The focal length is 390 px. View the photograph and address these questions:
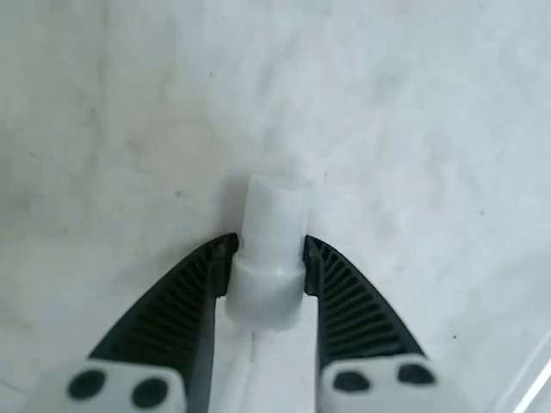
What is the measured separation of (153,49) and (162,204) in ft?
0.17

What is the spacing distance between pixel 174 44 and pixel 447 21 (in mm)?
90

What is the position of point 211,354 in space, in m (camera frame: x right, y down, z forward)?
(-0.019, 0.040, 0.105)

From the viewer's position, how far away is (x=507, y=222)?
15.2 cm

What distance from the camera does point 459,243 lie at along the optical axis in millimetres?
153

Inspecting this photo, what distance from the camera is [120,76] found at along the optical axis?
127 mm

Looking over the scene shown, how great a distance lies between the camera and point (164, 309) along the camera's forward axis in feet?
0.33

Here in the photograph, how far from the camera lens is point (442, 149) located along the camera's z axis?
0.464 ft

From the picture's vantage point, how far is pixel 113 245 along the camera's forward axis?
0.474ft

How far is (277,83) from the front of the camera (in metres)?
0.13

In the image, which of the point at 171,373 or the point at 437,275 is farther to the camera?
the point at 437,275

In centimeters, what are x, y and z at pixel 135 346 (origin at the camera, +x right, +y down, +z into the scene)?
(-3.4, 3.2, 8.9)

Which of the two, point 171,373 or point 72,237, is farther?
point 72,237

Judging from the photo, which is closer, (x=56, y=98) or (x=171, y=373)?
(x=171, y=373)

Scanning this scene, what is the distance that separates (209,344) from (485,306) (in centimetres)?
11.9

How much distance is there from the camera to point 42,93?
0.417ft

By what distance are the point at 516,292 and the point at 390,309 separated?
9.1cm

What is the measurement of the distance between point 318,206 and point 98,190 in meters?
0.08

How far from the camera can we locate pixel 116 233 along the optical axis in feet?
0.47

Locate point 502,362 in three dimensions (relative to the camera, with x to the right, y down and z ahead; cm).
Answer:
(9.5, 6.8, 16.9)

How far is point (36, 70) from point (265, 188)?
0.08 metres
